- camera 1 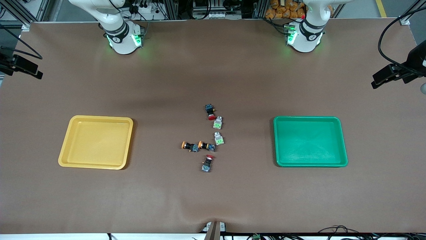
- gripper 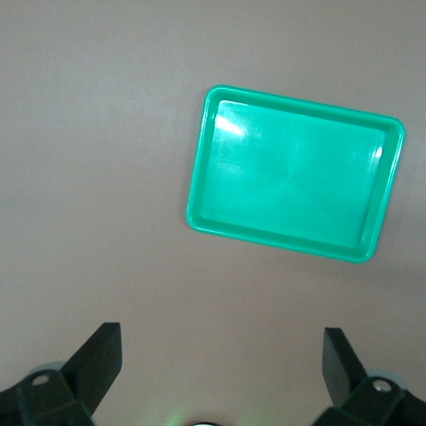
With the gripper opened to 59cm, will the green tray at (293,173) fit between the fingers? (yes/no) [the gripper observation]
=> Yes.
